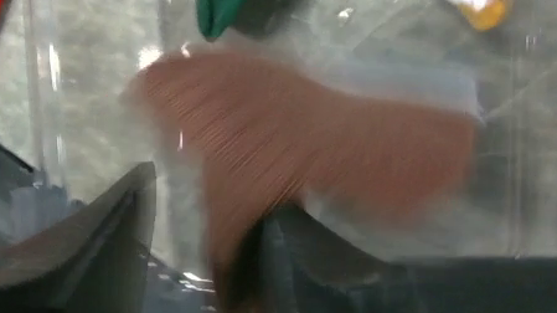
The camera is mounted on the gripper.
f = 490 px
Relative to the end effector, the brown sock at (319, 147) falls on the right.
